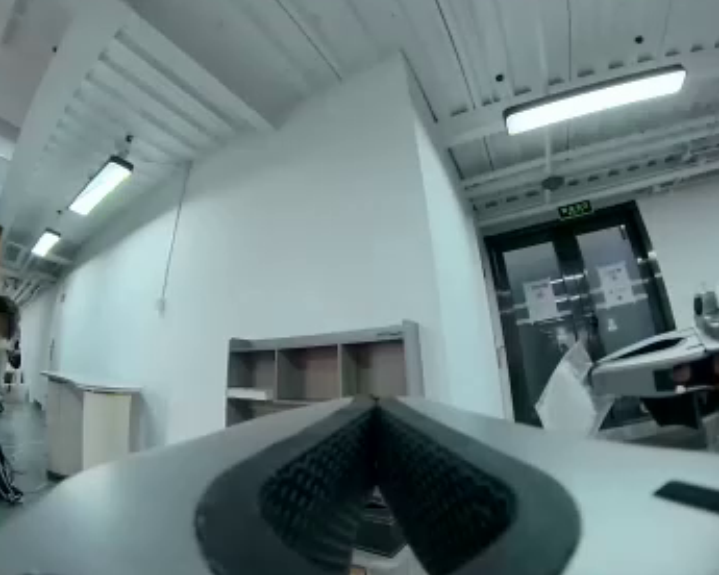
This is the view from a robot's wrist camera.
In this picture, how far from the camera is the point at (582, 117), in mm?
About 2027 mm.
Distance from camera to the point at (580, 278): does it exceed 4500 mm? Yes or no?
No
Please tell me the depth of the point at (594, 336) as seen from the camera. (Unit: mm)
That's 2955 mm.
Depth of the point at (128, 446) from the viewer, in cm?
I'd say 166.8 cm.
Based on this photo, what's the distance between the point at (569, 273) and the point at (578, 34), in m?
I get 2.604 m.
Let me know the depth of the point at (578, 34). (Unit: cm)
131.0 cm from the camera.
